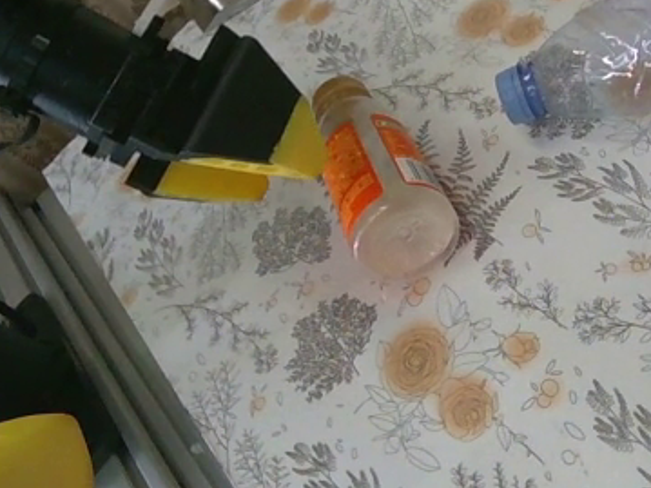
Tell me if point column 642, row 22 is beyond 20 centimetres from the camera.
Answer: yep
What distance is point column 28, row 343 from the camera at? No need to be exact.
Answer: 51 centimetres
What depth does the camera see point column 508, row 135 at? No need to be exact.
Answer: 41 centimetres
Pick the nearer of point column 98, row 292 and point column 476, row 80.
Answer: point column 476, row 80
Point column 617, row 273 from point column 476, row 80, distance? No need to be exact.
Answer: 18 centimetres
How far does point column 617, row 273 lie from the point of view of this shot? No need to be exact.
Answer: 33 centimetres
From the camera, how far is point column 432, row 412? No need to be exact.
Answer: 35 centimetres
